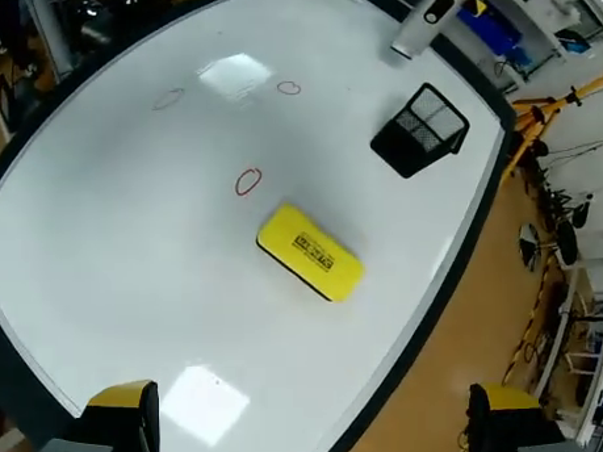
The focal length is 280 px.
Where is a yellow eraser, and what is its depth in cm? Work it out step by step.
Pixel: (290, 238)
Endpoints: (270, 220), (352, 289)
Size in the image = √((352 - 270)² + (289 - 220)²) = 107 px
Real size ≈ 10.9 cm
Distance = focal length × real size / size in the image = 280 × 10.9 / 107 = 28.5 cm
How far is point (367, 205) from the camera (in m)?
0.330
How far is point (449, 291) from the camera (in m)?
0.364
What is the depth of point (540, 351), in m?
1.614
